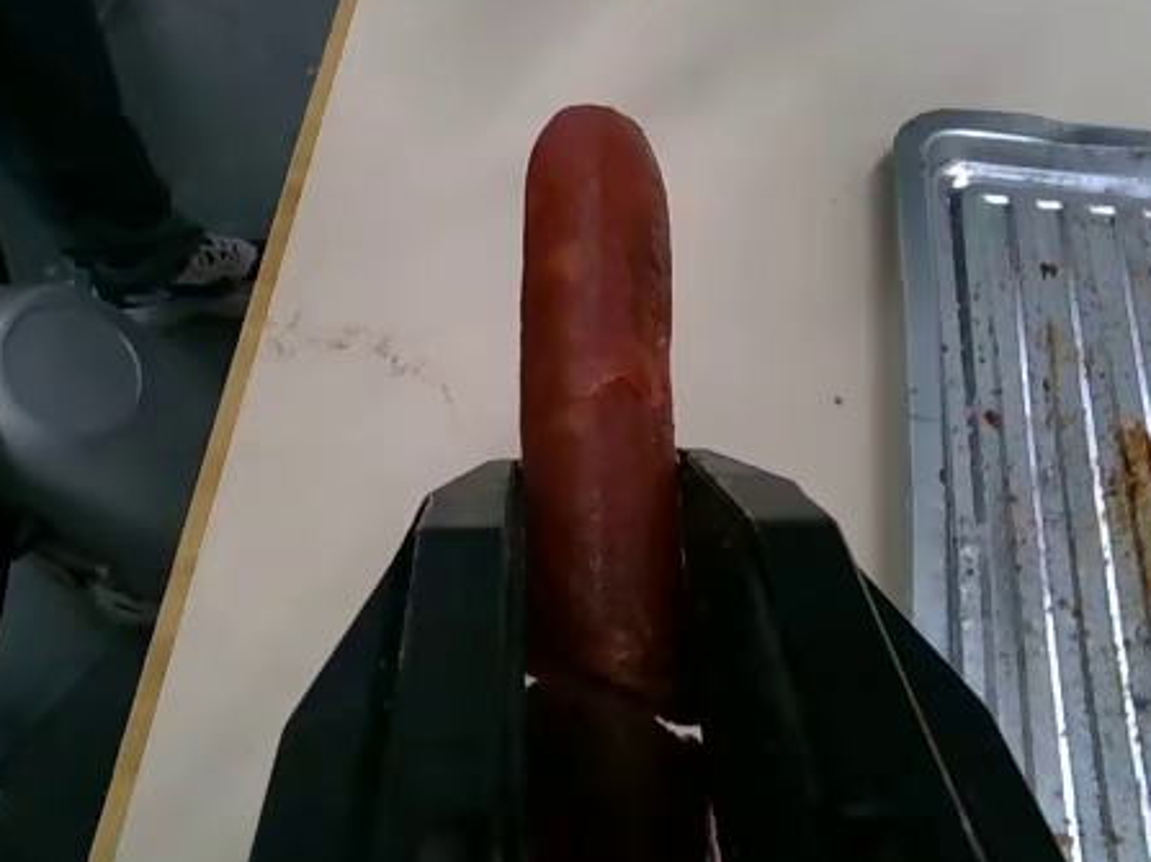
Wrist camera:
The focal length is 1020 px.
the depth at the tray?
8.9 inches.
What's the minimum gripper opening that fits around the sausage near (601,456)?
0.5 inches.
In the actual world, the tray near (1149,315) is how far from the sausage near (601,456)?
7.5 inches.
